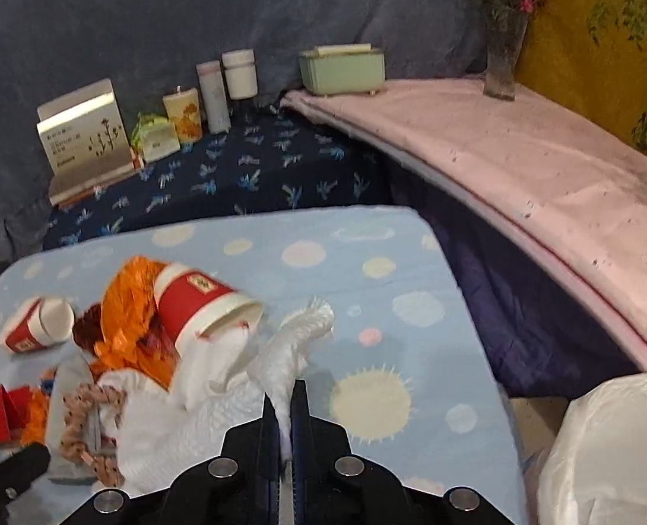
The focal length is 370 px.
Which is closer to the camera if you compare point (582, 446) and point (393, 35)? point (582, 446)
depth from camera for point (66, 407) about 0.204 meters
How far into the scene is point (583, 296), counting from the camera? about 0.318 meters
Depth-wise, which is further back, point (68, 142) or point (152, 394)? point (68, 142)
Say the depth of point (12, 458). about 0.106 meters
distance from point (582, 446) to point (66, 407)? about 0.369 meters
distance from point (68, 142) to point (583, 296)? about 1.018 meters
